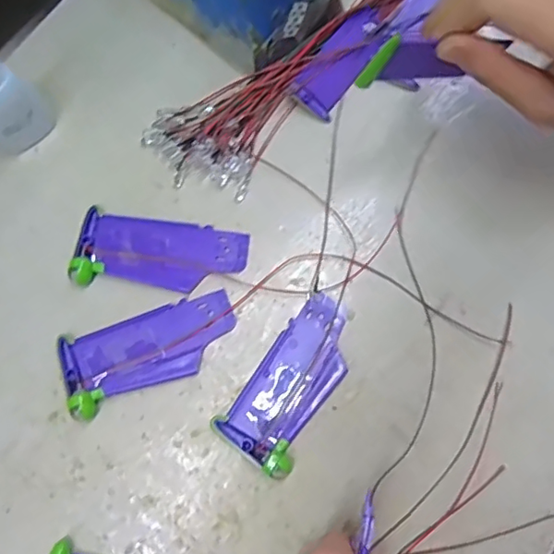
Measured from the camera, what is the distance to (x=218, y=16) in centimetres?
30.6

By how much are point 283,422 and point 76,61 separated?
24.8cm

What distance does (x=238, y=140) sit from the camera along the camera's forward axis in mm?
310

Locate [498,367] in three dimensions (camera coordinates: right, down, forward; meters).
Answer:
(0.115, 0.047, 0.287)

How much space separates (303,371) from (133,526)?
0.110m

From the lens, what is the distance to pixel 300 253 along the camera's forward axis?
0.996ft

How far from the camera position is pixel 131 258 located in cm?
29.6

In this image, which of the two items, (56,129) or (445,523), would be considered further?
(56,129)

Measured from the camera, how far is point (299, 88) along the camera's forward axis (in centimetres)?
31.9

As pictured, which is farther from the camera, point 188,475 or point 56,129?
point 56,129

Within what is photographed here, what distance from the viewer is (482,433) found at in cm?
27.9

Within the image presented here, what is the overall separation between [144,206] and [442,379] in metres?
0.186

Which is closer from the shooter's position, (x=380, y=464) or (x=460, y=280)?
(x=380, y=464)

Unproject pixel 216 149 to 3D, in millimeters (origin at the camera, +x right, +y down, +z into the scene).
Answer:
(-34, -72, 310)

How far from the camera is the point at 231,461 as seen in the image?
0.274 meters

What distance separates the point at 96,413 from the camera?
0.276 m

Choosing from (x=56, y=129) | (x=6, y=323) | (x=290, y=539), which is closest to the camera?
(x=290, y=539)

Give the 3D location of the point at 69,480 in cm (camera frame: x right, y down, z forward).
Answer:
(-10.1, 9.9, 26.9)

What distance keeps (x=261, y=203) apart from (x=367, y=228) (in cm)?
6.0

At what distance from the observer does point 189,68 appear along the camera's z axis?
33.4 cm

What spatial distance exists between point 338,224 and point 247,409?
0.111 metres

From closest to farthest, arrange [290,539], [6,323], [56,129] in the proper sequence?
[290,539]
[6,323]
[56,129]

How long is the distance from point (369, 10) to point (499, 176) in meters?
0.128
